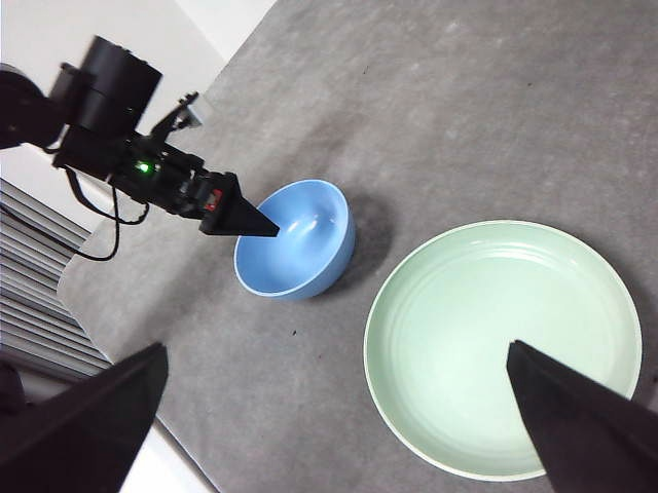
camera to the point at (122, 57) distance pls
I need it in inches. 14.8 in
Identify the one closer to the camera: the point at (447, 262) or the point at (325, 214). the point at (447, 262)
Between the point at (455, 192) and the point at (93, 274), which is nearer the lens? the point at (455, 192)
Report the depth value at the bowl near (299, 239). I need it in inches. 20.5 in
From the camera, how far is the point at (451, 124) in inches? 19.9 in
